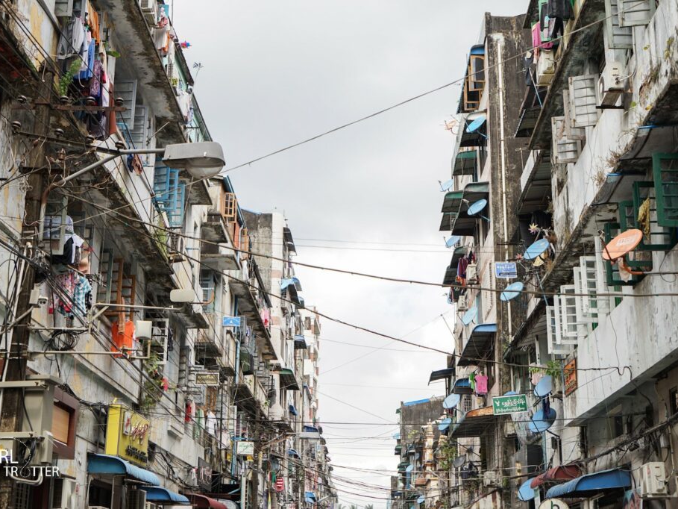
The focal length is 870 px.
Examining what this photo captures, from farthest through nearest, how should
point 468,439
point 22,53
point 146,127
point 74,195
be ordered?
point 468,439, point 146,127, point 74,195, point 22,53

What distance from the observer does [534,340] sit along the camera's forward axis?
85.3 ft

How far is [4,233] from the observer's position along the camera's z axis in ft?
41.8

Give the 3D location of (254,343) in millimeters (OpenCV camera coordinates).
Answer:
(-4363, 4614, 45018)

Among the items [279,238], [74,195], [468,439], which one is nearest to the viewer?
[74,195]

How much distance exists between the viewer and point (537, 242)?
23.8 m

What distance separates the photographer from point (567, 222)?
792 inches

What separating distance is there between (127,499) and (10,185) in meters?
10.5

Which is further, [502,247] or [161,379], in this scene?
[502,247]

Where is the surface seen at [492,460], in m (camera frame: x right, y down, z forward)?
(6.47, 8.65, 36.64)

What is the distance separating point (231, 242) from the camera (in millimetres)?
35143

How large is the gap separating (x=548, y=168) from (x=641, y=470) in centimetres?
1007

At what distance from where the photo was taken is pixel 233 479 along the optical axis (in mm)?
37518

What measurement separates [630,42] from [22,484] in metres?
12.8

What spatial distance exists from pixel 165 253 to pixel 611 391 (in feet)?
36.9

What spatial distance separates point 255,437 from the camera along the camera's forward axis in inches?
1786

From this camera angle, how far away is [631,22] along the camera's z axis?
46.7ft

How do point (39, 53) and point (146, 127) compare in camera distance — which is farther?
point (146, 127)

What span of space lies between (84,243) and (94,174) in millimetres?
1328

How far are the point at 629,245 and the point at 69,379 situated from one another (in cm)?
1030

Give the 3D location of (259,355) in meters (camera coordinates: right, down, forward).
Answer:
(-4.37, 5.58, 48.05)

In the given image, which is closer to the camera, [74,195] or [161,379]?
[74,195]

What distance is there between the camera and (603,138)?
16.7 meters
